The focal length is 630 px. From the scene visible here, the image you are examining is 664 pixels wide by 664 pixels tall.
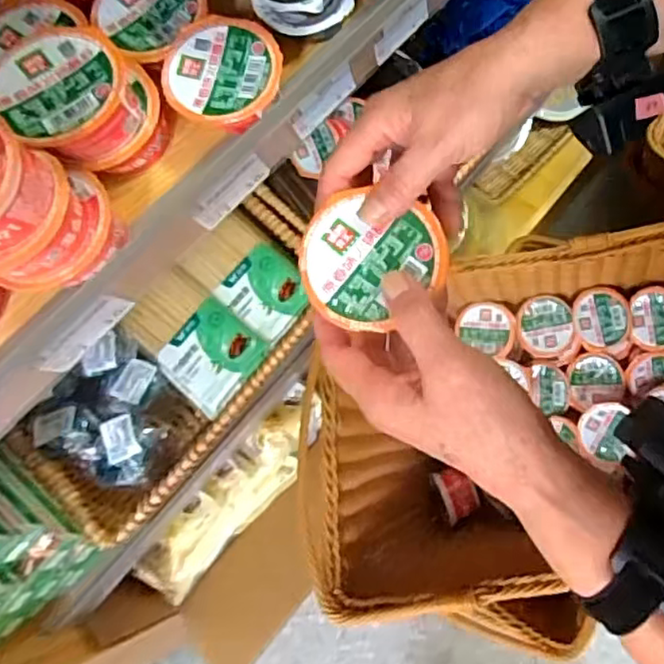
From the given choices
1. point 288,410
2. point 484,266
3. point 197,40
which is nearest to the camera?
point 197,40

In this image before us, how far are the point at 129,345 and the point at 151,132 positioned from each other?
384mm

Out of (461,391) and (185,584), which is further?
(185,584)

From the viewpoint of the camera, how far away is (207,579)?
104.7 cm

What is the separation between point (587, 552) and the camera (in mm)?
289

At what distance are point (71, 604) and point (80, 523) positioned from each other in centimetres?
15.3

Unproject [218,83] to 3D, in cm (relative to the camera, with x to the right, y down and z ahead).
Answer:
(-7.4, -16.5, 41.5)

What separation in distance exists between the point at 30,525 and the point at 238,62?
1.607ft

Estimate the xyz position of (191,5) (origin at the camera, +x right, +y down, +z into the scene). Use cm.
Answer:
(-9.6, -22.4, 42.4)

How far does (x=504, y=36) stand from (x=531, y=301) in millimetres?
552

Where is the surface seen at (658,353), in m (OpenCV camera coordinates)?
(0.407, 0.031, 0.747)

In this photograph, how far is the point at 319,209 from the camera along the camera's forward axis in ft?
1.115

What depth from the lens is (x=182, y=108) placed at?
1.363 ft

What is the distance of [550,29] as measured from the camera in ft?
0.918

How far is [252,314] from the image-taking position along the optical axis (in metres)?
0.761

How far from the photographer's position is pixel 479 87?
0.288 meters

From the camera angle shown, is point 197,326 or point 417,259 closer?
point 417,259

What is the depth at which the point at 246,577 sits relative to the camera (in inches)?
41.63

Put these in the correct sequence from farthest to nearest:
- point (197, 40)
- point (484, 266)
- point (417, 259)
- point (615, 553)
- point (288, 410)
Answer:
1. point (288, 410)
2. point (484, 266)
3. point (197, 40)
4. point (417, 259)
5. point (615, 553)

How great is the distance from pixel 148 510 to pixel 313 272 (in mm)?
501

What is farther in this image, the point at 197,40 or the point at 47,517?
the point at 47,517

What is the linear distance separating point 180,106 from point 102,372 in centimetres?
41.9

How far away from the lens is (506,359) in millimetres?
802
